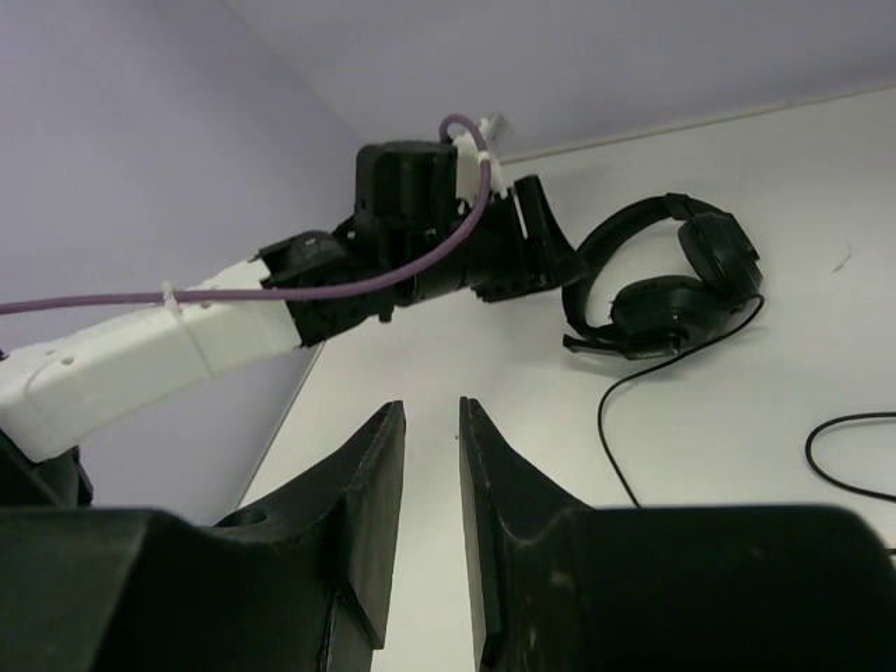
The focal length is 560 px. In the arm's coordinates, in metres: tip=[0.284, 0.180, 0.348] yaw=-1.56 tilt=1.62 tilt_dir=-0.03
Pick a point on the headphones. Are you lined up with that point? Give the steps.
Headphones: pixel (664, 315)
Where the gripper would land if lowered straight down: (754, 656)
Offset right in the picture ≈ 0.032 m, ignoring height (the point only appears left of the landing spot because of the viewpoint)
Offset up in the picture ≈ 0.221 m
Picture right, in the arm's axes = (cos(yaw), sin(yaw)) = (cos(-1.56), sin(-1.56)) = (0.011, -1.000)
Picture up, in the arm's axes = (-sin(yaw), cos(yaw)) = (1.000, 0.011)
Move = offset right · picture right + offset up · picture up = 0.032 · (0.011, -1.000) + 0.221 · (1.000, 0.011) = (0.221, -0.030) m
Goal = tip + move = (0.284, 0.180) + (0.221, -0.030) = (0.505, 0.150) m
Distance to move = √(0.221² + (-0.030)²) = 0.223 m
Lined up (within 0.02 m)? 0.223 ≥ 0.02, so no
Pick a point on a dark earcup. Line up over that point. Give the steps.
Dark earcup: pixel (717, 245)
Where the gripper would land if lowered straight down: (754, 656)
Offset right in the picture ≈ 0.089 m, ignoring height (the point only appears left of the landing spot because of the viewpoint)
Offset up in the picture ≈ 0.252 m
Picture right, in the arm's axes = (cos(yaw), sin(yaw)) = (cos(-1.56), sin(-1.56)) = (0.011, -1.000)
Picture up, in the arm's axes = (-sin(yaw), cos(yaw)) = (1.000, 0.011)
Move = offset right · picture right + offset up · picture up = 0.089 · (0.011, -1.000) + 0.252 · (1.000, 0.011) = (0.253, -0.086) m
Goal = tip + move = (0.284, 0.180) + (0.253, -0.086) = (0.537, 0.094) m
Distance to move = √(0.253² + (-0.086)²) = 0.267 m
Lined up before moving (within 0.02 m)? 0.267 ≥ 0.02, so no
